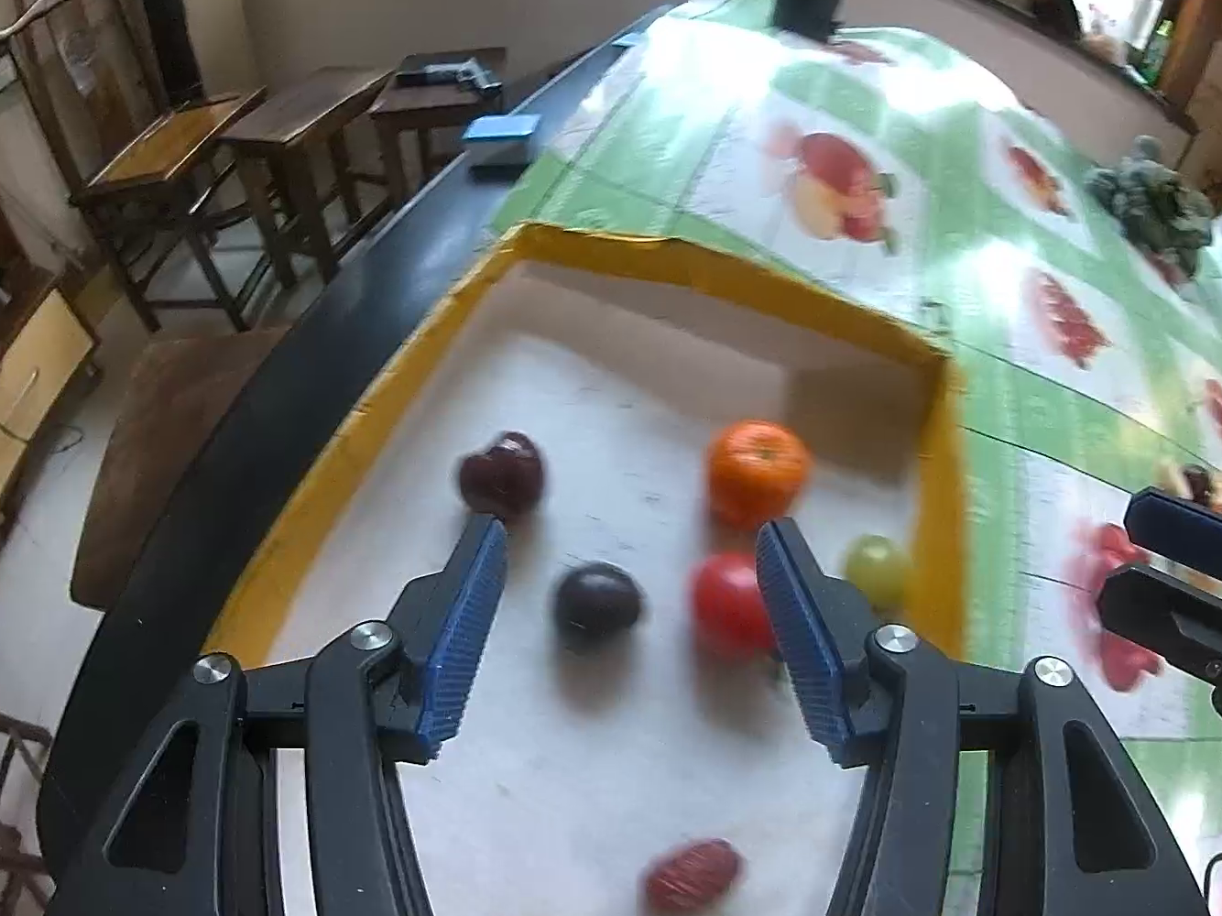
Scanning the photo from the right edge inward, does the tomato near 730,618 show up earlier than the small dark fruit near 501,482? yes
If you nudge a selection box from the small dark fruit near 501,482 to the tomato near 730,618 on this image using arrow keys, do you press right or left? right
